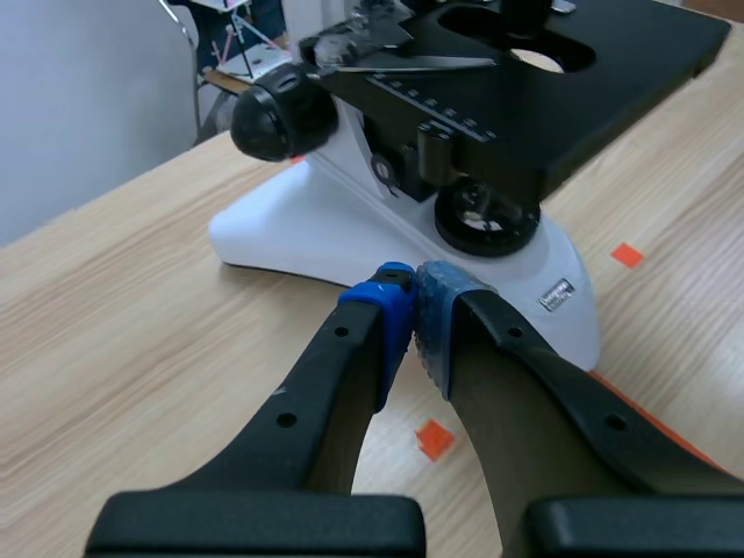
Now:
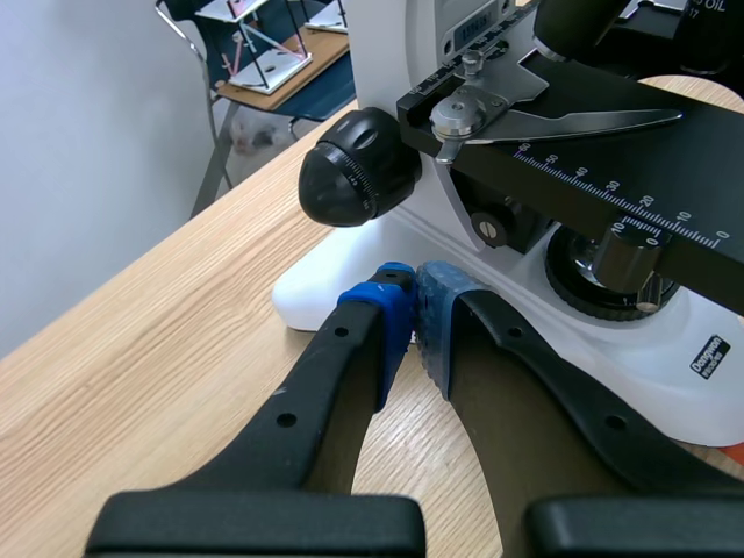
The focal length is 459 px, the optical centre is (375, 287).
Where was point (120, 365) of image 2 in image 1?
[65, 285]
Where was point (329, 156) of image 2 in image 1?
[257, 96]
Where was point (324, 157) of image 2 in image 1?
[253, 96]
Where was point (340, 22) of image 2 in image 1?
hidden
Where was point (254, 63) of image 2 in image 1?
[242, 54]
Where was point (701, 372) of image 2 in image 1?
[547, 306]
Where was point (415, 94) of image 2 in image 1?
[314, 38]
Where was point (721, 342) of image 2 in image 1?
[568, 285]
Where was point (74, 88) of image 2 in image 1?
[62, 55]
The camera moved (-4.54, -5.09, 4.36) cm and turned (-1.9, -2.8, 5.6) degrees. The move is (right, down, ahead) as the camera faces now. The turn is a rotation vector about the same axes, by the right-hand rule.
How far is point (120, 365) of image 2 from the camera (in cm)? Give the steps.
Match in image 1: (65, 285)
Lens distortion: small
With the camera's turn undone = (65, 285) rotated by (1.9, 2.8, -5.6) degrees = (97, 298)
Shift in y = 298 − 365 = -67 px
Pixels from centre = 298 − 287 = 11 px
Depth = (focal length × move down − pixels from centre × move ahead) ÷ shift = (459 × (-5.09) − 11 × 4.36) ÷ (-67) = (-2336.31 − 47.96) ÷ (-67) = -2384.27 ÷ (-67) = 35.6 cm
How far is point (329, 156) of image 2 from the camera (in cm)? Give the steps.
Match in image 1: (257, 96)
Lens distortion: small
With the camera's turn undone = (257, 96) rotated by (1.9, 2.8, -5.6) degrees = (260, 92)
Shift in x = 260 − 329 = -69 px
Pixels from centre = 260 − 375 = -115 px
Depth = (focal length × move right − pixels from centre × move ahead) ÷ shift = (459 × (-4.54) − (-115) × 4.36) ÷ (-69) = (-2083.86 − (-501.4)) ÷ (-69) = -1582.46 ÷ (-69) = 22.9 cm
